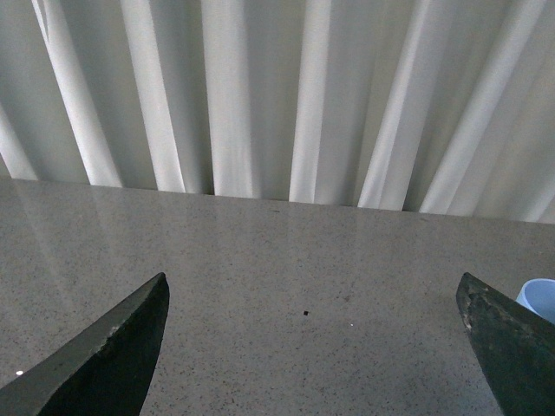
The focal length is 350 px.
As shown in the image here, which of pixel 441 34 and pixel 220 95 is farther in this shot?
pixel 220 95

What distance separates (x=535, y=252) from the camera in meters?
0.56

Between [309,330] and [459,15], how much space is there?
18.74 inches

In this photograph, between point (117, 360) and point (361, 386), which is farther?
point (361, 386)

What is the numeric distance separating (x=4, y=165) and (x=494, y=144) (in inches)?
38.37

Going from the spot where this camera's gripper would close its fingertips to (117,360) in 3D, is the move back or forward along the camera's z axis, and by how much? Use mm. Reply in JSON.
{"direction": "back", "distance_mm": 29}

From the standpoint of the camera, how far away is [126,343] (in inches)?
2.97

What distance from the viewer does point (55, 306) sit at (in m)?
0.45

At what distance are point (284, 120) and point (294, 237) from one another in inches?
8.40

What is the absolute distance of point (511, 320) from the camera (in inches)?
3.09

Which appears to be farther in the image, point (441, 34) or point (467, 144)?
point (467, 144)

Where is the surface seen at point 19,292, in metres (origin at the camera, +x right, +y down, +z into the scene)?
(-0.352, 0.108, 0.467)

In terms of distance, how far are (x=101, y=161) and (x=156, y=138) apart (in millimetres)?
143

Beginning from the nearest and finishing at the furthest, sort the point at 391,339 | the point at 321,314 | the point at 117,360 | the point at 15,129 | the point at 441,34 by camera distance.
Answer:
the point at 117,360, the point at 391,339, the point at 321,314, the point at 441,34, the point at 15,129

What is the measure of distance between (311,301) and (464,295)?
0.38 meters

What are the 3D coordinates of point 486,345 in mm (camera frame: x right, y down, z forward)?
(53, 34, 87)

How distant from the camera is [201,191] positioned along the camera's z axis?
723 millimetres

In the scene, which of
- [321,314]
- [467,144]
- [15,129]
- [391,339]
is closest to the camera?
[391,339]

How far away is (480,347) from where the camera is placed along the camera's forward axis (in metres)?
0.09

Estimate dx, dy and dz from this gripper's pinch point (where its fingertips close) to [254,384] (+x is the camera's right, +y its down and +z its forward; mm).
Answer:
(-33, 158, 258)

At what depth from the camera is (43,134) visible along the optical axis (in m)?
0.70

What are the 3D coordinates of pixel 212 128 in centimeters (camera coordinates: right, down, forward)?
(-11.7, -15.2, 62.0)

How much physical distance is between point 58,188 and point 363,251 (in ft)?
2.09

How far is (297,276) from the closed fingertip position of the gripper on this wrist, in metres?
0.41

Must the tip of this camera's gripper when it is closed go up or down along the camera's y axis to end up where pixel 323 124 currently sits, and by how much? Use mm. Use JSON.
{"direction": "up", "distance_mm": 172}

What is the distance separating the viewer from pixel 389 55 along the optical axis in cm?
53.5

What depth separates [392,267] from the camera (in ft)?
1.72
